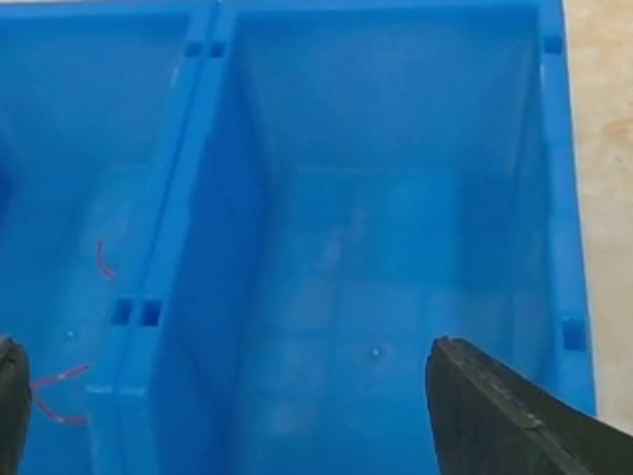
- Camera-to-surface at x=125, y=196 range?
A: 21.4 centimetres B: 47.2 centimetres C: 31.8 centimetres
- B
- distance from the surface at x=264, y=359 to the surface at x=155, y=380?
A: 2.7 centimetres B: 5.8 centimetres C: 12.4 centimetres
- C
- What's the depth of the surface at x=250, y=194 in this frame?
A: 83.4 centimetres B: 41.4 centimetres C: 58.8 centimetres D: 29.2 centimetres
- B
